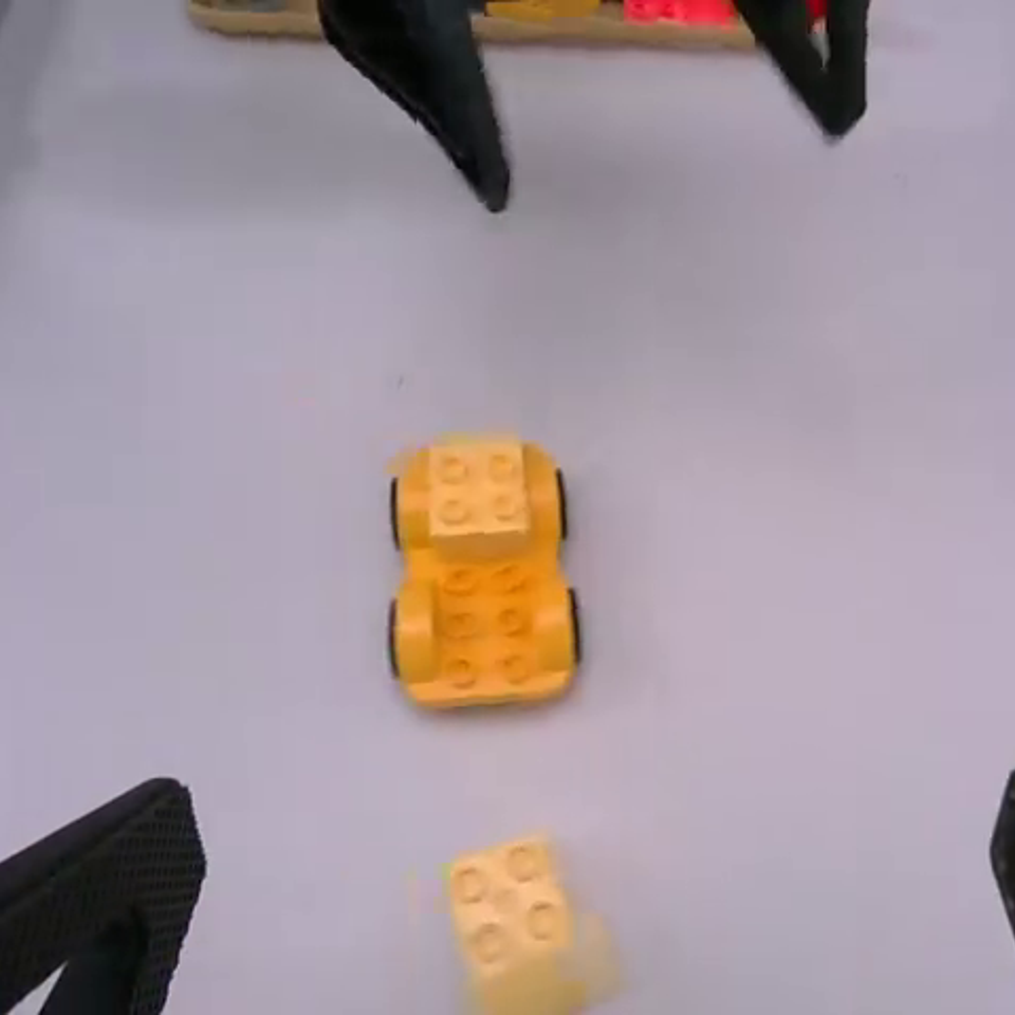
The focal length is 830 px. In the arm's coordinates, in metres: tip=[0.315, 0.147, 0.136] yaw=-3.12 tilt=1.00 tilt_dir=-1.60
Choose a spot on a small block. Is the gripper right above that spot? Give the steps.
Small block: at (512, 912)
Going straight down, the gripper lands at: (559, 933)
Gap right in the picture ≈ -0.013 m
Gap up in the picture ≈ 0.005 m
Picture right, in the arm's axes = (cos(yaw), sin(yaw)) = (cos(-3.12), sin(-3.12)) = (-1.000, -0.022)
Picture up, in the arm's axes = (-sin(yaw), cos(yaw)) = (0.022, -1.000)
Move = gap right × picture right + gap up × picture up = -0.013 × (-1.000, -0.022) + 0.005 × (0.022, -1.000) = (0.013, -0.005) m
New position = tip + move = (0.315, 0.147) + (0.013, -0.005) = (0.328, 0.142) m
Distance to move = √(0.013² + (-0.005)²) = 0.014 m
Lined up (within 0.02 m)? 0.014 < 0.02, so yes
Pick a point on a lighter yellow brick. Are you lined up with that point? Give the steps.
Lighter yellow brick: at (476, 497)
Going straight down, the gripper lands at: (559, 933)
Gap right in the picture ≈ -0.028 m
Gap up in the picture ≈ 0.127 m
Picture right, in the arm's axes = (cos(yaw), sin(yaw)) = (cos(-3.12), sin(-3.12)) = (-1.000, -0.022)
Picture up, in the arm's axes = (-sin(yaw), cos(yaw)) = (0.022, -1.000)
Move = gap right × picture right + gap up × picture up = -0.028 × (-1.000, -0.022) + 0.127 × (0.022, -1.000) = (0.031, -0.126) m
New position = tip + move = (0.315, 0.147) + (0.031, -0.126) = (0.346, 0.021) m
Distance to move = √(0.031² + (-0.126)²) = 0.130 m
Lined up (within 0.02 m)? 0.130 ≥ 0.02, so no
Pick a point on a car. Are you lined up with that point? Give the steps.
Car: at (485, 637)
Going straight down, the gripper lands at: (559, 933)
Gap right in the picture ≈ -0.025 m
Gap up in the picture ≈ 0.087 m
Picture right, in the arm's axes = (cos(yaw), sin(yaw)) = (cos(-3.12), sin(-3.12)) = (-1.000, -0.022)
Picture up, in the arm's axes = (-sin(yaw), cos(yaw)) = (0.022, -1.000)
Move = gap right × picture right + gap up × picture up = -0.025 × (-1.000, -0.022) + 0.087 × (0.022, -1.000) = (0.027, -0.086) m
New position = tip + move = (0.315, 0.147) + (0.027, -0.086) = (0.342, 0.061) m
Distance to move = √(0.027² + (-0.086)²) = 0.090 m
Lined up (within 0.02 m)? 0.090 ≥ 0.02, so no
